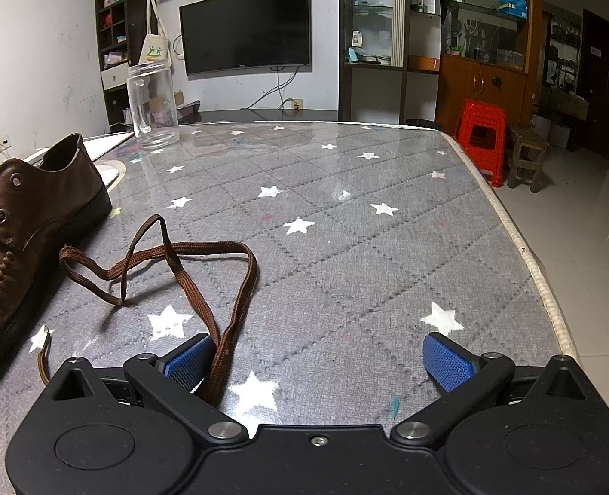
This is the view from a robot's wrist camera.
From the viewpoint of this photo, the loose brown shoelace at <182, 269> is 216 millimetres away.
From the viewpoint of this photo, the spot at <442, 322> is 172 millimetres away.
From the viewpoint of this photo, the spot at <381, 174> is 341 millimetres away.
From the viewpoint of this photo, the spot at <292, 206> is 287 millimetres away.
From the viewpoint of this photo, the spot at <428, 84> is 1876 millimetres away.
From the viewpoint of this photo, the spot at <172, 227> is 266 millimetres away.
